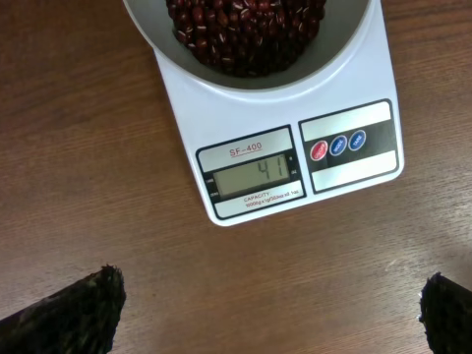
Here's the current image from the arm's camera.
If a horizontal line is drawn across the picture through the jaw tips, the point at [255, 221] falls above it.
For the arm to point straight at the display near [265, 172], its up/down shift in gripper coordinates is 1in down.
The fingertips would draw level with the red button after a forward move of 6in.
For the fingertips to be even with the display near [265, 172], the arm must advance 5in.
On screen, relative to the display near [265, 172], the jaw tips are lower.
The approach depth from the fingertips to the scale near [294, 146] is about 6in.
